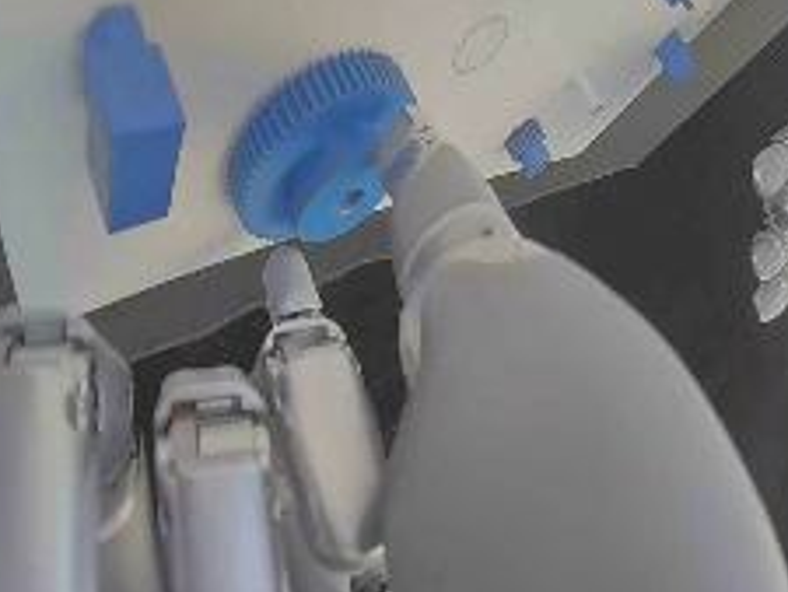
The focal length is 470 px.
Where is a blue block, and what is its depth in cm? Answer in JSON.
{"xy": [127, 117], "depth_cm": 6.1}
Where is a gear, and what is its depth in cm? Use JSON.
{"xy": [323, 141], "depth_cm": 12.2}
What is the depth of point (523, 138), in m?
0.25
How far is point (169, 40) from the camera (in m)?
0.08
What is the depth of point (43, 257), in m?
0.10
